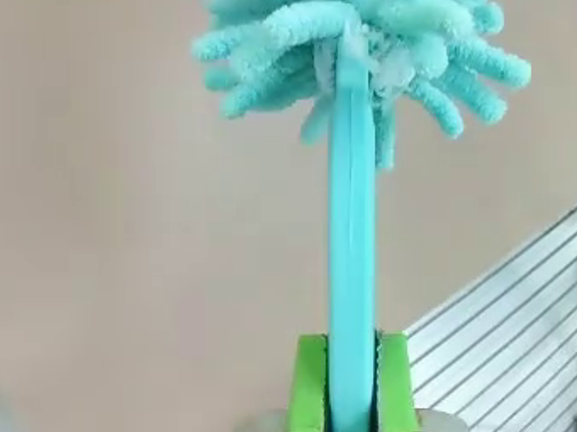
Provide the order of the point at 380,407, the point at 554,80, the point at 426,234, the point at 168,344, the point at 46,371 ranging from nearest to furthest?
the point at 380,407
the point at 46,371
the point at 168,344
the point at 426,234
the point at 554,80

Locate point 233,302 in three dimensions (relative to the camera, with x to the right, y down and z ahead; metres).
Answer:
(-0.038, 0.060, 0.422)

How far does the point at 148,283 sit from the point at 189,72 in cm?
14.6

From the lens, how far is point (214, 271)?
41.7 centimetres

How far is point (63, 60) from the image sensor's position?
1.233 ft

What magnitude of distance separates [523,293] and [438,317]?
13.8cm

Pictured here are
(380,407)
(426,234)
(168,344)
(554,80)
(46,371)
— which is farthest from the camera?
(554,80)

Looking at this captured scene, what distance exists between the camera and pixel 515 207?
0.534 metres

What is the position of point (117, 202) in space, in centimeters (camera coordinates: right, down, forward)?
(-11.1, -0.9, 39.0)

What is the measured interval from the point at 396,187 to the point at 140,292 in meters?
0.214

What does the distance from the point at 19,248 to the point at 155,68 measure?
0.149 metres

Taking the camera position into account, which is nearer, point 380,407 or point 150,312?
point 380,407

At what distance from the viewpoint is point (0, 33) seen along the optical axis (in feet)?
1.174

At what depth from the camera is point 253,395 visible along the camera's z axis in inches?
16.74

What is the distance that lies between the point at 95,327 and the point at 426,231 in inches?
10.53

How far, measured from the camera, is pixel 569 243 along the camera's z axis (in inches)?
30.07

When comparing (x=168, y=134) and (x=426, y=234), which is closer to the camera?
(x=168, y=134)

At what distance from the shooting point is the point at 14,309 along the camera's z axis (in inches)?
14.17

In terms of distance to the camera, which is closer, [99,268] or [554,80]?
[99,268]

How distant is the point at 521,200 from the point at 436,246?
109 mm

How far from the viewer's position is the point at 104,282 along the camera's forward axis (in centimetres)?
38.5

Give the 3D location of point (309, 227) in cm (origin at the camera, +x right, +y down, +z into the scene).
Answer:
(1.5, 0.9, 44.7)

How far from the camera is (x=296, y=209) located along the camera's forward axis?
1.454 ft
